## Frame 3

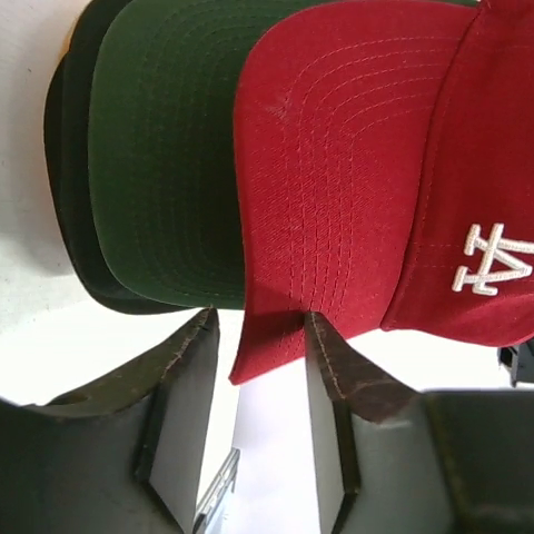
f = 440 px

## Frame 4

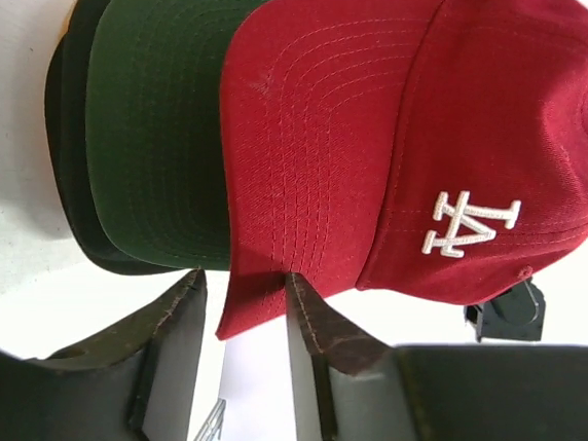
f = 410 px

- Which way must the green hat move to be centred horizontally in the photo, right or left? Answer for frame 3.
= right
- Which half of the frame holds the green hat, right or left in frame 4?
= left
